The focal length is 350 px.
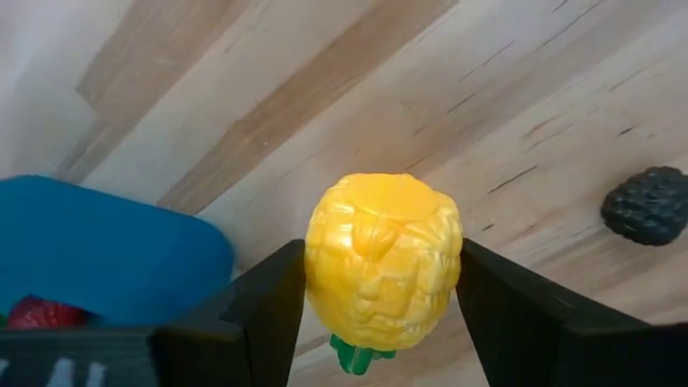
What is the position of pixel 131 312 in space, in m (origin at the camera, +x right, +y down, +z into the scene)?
(-0.067, 0.036, 0.106)

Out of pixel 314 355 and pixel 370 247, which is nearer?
pixel 370 247

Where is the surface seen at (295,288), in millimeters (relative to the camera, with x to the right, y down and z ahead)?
(-14, 24, 89)

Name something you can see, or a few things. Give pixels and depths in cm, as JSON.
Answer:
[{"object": "yellow knobbly fruit", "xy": [384, 258], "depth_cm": 8.5}, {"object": "small black berry", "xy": [647, 202], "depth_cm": 11.4}]

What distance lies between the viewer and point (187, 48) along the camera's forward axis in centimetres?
13.1

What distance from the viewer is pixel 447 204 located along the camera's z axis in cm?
9.3

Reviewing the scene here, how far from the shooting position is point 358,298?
8.9cm

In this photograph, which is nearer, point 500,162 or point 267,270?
point 267,270

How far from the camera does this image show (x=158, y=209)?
0.512 ft

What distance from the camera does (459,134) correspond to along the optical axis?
0.427 feet

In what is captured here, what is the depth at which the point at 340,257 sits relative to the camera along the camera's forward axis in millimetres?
89

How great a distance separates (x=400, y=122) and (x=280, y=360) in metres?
0.090

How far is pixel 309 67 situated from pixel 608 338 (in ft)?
0.379

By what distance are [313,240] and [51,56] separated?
13.6 centimetres

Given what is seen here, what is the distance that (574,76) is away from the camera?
0.117 m

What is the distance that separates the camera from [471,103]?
0.125 metres

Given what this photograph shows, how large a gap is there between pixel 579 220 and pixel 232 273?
6.03 inches

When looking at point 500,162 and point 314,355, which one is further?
point 314,355
